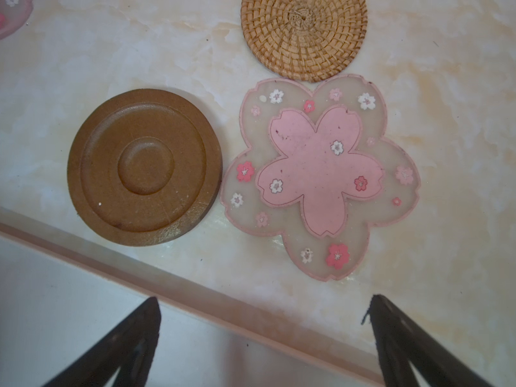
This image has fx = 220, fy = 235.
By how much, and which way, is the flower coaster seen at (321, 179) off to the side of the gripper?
0.045 meters to the right.

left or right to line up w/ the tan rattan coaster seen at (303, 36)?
Right.

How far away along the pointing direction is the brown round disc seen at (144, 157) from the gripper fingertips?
About 0.093 meters.

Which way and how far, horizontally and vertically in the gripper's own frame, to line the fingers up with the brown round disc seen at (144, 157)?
0.091 meters to the left, 0.033 meters up.

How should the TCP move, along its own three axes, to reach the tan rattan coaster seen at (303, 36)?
0.033 meters to the right, 0.112 meters up, 0.155 meters forward.

